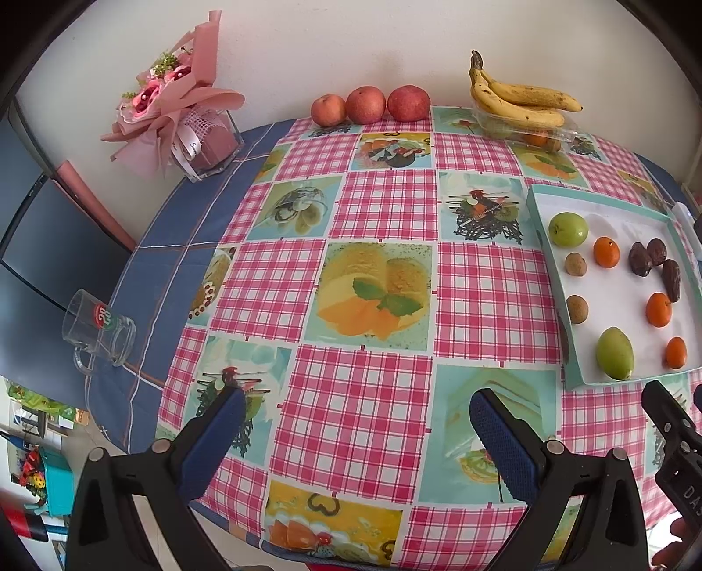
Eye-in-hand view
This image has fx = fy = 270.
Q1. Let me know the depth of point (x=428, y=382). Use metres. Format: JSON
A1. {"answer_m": 0.208}

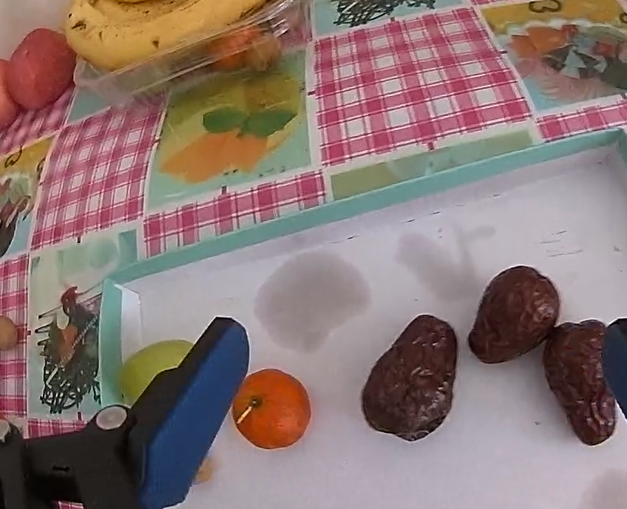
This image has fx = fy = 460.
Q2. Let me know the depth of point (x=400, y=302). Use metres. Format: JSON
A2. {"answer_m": 0.213}

